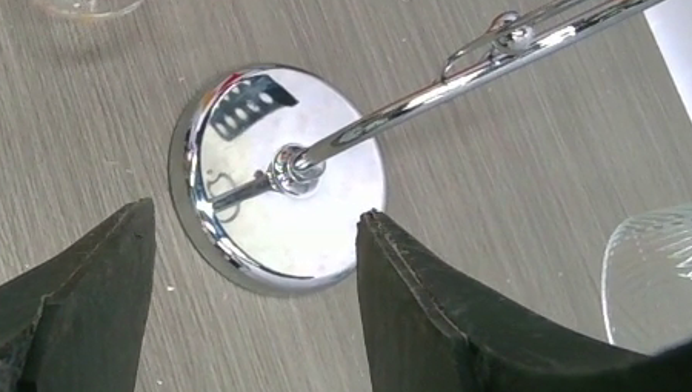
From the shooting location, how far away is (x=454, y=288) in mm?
101

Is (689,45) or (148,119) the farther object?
(689,45)

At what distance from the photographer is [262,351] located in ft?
1.284

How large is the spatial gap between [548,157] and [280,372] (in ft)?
0.996

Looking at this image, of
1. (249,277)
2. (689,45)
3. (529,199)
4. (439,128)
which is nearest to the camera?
(249,277)

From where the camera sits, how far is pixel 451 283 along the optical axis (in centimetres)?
10.3

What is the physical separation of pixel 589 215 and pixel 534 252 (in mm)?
80

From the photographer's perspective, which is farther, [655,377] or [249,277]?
[249,277]

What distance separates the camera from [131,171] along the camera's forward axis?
0.368 m

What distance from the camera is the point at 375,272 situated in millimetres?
123

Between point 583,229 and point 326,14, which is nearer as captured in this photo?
point 326,14

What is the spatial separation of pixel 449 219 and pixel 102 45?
0.888 ft

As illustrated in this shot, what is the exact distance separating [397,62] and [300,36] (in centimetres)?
8.4

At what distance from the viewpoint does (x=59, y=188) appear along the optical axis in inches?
13.54

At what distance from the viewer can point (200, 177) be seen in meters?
0.376

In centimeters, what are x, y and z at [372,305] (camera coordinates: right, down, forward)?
(0.4, 2.0, 12.5)

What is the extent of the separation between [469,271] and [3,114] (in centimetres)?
32.9

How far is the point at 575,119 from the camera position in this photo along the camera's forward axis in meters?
0.608

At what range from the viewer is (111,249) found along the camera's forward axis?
10.8 cm

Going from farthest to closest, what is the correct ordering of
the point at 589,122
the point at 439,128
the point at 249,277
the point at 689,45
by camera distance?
the point at 689,45 > the point at 589,122 > the point at 439,128 > the point at 249,277

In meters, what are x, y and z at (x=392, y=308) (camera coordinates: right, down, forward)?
(0.007, 0.018, 0.108)

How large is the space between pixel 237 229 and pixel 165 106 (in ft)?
0.286

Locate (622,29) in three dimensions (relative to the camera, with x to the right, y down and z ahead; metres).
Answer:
(0.272, -0.166, 0.687)
